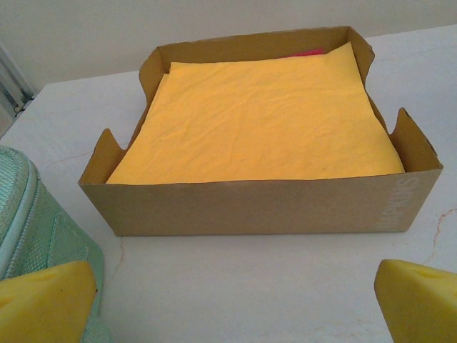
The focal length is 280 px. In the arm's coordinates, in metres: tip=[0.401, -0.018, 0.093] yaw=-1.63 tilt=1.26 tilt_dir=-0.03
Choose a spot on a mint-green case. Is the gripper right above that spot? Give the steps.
Mint-green case: pixel (28, 214)
Where the gripper would land: below the picture
Gap right in the picture ≈ -0.090 m
Gap up in the picture ≈ 0.032 m
Picture right, in the arm's axes = (cos(yaw), sin(yaw)) = (cos(-1.63), sin(-1.63)) = (-0.059, -0.998)
Picture up, in the arm's axes = (-sin(yaw), cos(yaw)) = (0.998, -0.059)
Move = gap right · picture right + gap up · picture up = -0.090 · (-0.059, -0.998) + 0.032 · (0.998, -0.059) = (0.037, 0.088) m
Goal = tip + move = (0.401, -0.018) + (0.037, 0.088) = (0.438, 0.070) m
Distance to move = √(0.037² + 0.088²) = 0.095 m
Lined up (within 0.02 m)? 0.095 ≥ 0.02, so no
